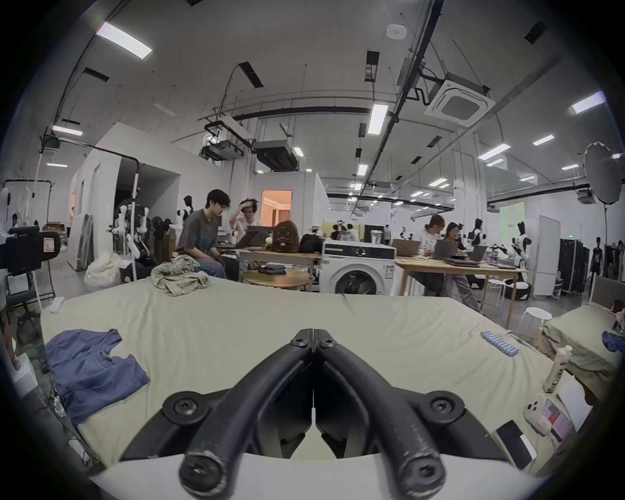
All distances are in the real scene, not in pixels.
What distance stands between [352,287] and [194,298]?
1.15 m

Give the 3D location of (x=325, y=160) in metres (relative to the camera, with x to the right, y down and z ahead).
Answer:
(0.579, -4.079, 7.801)

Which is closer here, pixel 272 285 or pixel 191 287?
pixel 191 287

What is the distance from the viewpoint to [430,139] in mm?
5657

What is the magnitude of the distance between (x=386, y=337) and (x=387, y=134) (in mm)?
4969

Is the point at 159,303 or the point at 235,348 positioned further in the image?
the point at 159,303

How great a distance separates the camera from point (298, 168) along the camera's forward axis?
6.48m

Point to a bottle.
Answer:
(558, 369)

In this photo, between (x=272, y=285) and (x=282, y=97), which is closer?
(x=272, y=285)

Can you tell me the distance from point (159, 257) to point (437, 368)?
5246mm

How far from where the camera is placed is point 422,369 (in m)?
0.38

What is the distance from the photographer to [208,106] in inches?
177.50

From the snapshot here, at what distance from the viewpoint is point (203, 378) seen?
0.31 meters

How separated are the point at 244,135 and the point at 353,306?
507.8cm

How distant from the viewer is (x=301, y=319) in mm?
704

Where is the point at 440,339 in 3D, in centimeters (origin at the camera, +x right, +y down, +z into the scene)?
(46.5, 32.5, 51.5)

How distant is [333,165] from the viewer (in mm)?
7879

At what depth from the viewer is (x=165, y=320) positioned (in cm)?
50.0
